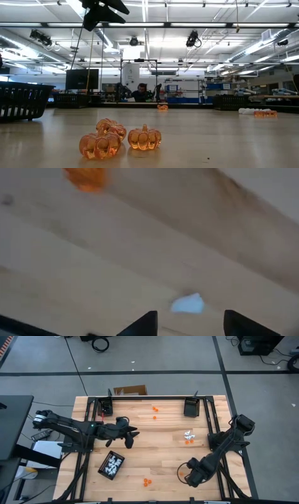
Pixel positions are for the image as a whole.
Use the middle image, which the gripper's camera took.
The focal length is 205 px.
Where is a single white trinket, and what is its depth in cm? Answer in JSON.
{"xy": [187, 303], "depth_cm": 17.2}
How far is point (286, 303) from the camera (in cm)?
17.3
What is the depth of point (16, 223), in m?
0.141
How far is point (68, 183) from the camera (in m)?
0.127
